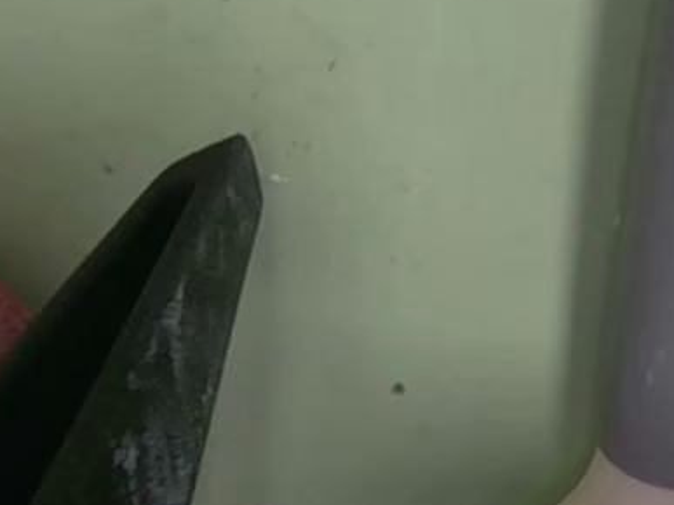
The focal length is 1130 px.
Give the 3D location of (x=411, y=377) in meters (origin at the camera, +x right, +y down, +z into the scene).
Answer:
(0.010, 0.016, 0.143)

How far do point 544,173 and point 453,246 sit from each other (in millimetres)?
14

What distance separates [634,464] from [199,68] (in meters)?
0.068

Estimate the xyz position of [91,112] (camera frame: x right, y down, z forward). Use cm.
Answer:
(-2.7, -1.6, 13.7)

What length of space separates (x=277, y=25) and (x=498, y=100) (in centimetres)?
2.6

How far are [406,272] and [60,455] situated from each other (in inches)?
2.37

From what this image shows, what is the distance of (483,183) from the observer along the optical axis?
13.3 centimetres

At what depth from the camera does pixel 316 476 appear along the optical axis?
0.493 feet

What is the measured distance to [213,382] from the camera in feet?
0.383

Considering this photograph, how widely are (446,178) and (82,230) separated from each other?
44 millimetres

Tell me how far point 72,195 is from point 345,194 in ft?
0.104

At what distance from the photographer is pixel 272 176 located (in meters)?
0.137

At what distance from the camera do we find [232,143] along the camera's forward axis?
12.8 centimetres

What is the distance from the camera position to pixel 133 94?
13.6 cm

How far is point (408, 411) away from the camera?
0.145 m

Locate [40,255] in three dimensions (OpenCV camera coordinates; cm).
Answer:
(-3.4, 0.0, 14.5)

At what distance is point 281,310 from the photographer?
0.143 meters

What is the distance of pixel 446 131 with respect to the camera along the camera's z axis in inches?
5.18
